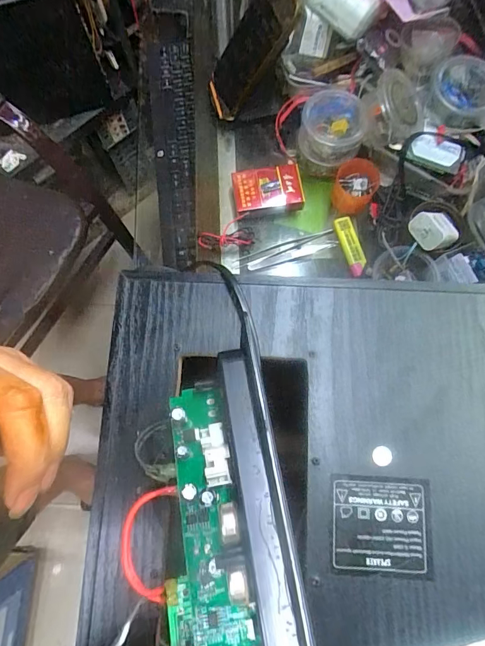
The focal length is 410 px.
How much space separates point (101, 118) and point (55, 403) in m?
1.059

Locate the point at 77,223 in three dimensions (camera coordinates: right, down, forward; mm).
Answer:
(-350, -212, 863)

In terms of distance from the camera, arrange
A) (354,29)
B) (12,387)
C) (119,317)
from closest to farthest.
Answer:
(12,387)
(119,317)
(354,29)

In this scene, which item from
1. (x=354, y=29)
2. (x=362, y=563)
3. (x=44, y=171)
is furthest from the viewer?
(x=44, y=171)

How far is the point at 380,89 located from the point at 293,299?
13.61 inches

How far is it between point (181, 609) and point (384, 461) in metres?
0.125

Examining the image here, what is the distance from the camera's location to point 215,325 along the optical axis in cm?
24.1

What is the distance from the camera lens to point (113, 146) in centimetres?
119.5

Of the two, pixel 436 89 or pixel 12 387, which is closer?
pixel 12 387

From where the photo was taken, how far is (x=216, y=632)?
0.548 feet

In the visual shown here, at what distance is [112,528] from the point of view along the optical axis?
215 mm

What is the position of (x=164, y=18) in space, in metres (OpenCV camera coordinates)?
(-0.154, -0.603, 0.802)

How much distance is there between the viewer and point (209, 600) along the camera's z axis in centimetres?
17.2

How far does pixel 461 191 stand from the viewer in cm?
48.4

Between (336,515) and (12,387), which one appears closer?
(12,387)

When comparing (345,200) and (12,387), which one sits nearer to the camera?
(12,387)

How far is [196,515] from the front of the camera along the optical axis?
0.186 meters

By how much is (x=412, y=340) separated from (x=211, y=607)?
0.562 feet

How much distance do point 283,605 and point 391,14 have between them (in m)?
0.584

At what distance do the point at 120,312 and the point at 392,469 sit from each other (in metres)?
0.178

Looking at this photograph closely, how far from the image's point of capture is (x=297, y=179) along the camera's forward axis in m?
0.522

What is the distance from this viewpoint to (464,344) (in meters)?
0.237

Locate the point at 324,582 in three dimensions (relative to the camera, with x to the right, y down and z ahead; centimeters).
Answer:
(4.2, 13.2, 20.7)
